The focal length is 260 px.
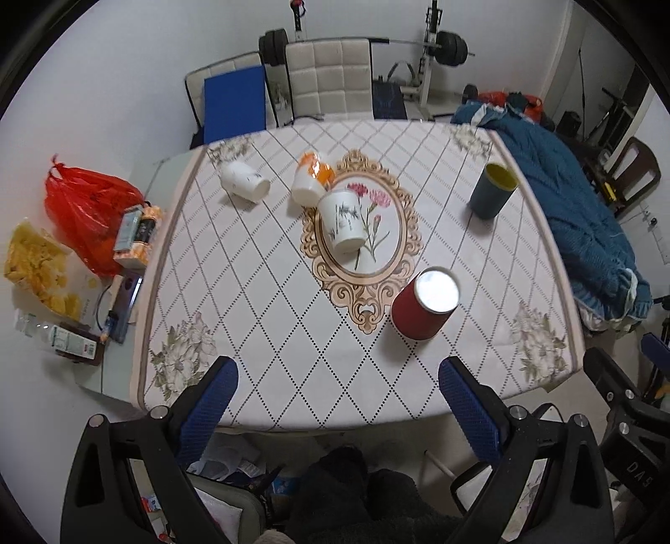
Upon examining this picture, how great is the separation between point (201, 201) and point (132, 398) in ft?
1.452

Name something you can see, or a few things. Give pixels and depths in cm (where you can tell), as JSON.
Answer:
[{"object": "blue quilt", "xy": [586, 218]}, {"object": "orange-and-white cup", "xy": [311, 178], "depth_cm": 41.5}, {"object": "red paper cup", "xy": [423, 304], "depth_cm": 27.8}, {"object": "plain white cup", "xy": [244, 182], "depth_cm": 43.9}, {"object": "white diamond-patterned cloth", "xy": [260, 268], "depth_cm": 42.5}, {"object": "red plastic bag", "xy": [90, 209]}]

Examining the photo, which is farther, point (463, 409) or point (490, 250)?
point (490, 250)

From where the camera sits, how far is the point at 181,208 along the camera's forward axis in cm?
49.9

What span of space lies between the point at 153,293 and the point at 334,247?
369 mm

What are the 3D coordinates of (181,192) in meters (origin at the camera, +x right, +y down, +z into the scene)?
(-0.383, -0.227, 0.520)

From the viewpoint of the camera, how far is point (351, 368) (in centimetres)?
35.4

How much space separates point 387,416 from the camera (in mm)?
323

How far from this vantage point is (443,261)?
41.2 cm

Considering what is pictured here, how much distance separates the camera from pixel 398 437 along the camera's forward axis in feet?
2.940

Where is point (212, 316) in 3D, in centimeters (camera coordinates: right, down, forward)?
(-21.0, 5.5, 39.5)

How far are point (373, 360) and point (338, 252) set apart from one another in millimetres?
184

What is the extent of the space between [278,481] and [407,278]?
3.350 feet

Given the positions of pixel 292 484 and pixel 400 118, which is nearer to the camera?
pixel 292 484

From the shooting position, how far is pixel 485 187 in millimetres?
377

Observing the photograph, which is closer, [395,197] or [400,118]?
[395,197]

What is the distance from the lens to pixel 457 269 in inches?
15.95

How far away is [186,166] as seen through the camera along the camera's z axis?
0.568 meters
